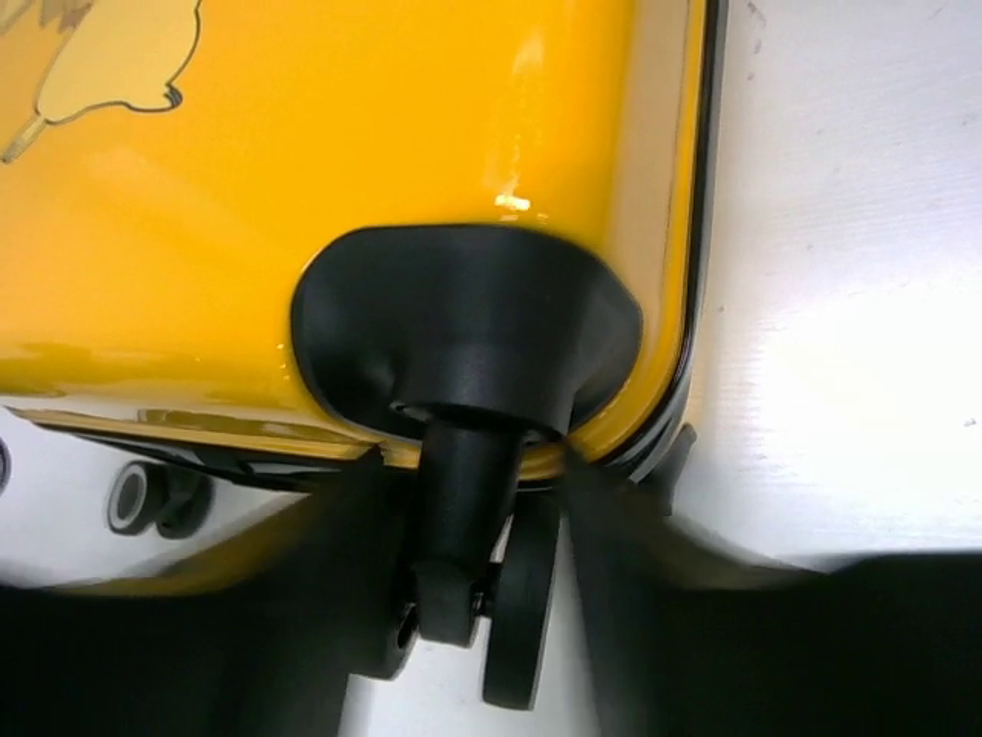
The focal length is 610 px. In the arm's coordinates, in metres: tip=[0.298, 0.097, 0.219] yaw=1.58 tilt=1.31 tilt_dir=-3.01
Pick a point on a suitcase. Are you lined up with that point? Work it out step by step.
Suitcase: pixel (306, 171)
Spot straight below the gripper: (472, 445)
Offset right in the image ≈ -0.038 m
Offset up in the image ≈ 0.077 m
Image right, in the arm's axes = (cos(yaw), sin(yaw)) = (cos(1.58), sin(1.58)) = (-0.009, 1.000)
Image up, in the arm's axes = (-sin(yaw), cos(yaw)) = (-1.000, -0.009)
Move = offset right × image right + offset up × image up = -0.038 × (-0.009, 1.000) + 0.077 × (-1.000, -0.009) = (-0.077, -0.039) m
Goal = tip + move = (0.298, 0.097) + (-0.077, -0.039) = (0.221, 0.058) m
Length of the move = √((-0.077)² + (-0.039)²) = 0.086 m
Lined up (within 0.02 m)? 0.086 ≥ 0.02, so no
